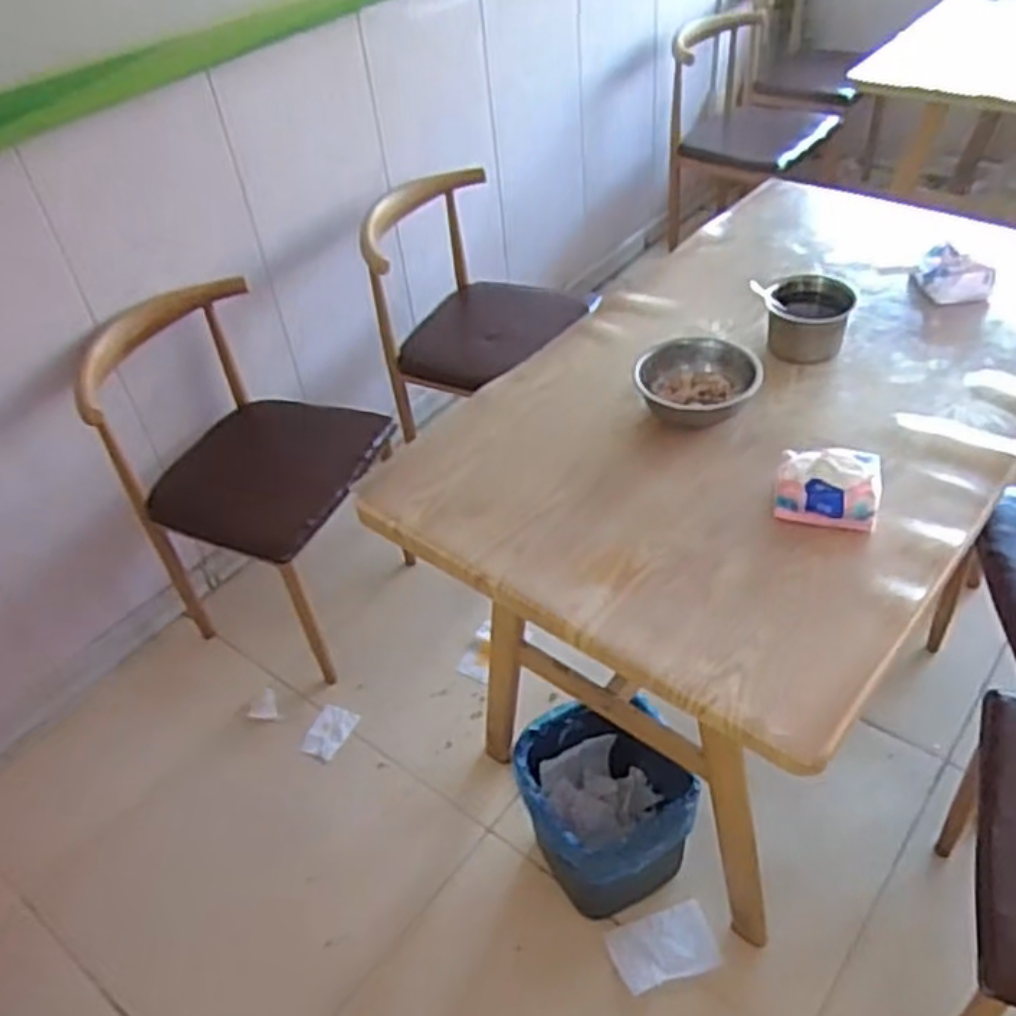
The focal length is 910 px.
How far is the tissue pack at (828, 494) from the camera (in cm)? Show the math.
Opposite edges: (774, 489), (882, 489)
Real span ≈ 13.6 cm
Span in pixels = 882 - 774 = 108 px
Depth = focal length * real span / span in pixels = 910 * 13.6 / 108 = 114.6 cm
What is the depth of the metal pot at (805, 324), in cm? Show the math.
Opposite edges: (765, 304), (856, 304)
Real span ≈ 14.1 cm
Span in pixels = 856 - 765 = 91 px
Depth = focal length * real span / span in pixels = 910 * 14.1 / 91 = 141.0 cm
